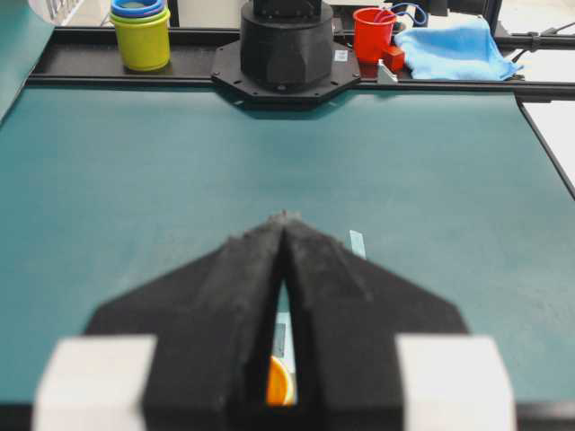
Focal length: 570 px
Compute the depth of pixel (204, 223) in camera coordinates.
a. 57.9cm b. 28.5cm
a.
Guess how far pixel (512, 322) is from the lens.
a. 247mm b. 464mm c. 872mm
b.
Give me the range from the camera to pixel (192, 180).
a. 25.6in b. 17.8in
a.
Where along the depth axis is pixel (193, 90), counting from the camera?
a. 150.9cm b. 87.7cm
b.
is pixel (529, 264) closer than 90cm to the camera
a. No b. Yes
b.
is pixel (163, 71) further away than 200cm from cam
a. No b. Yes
a.
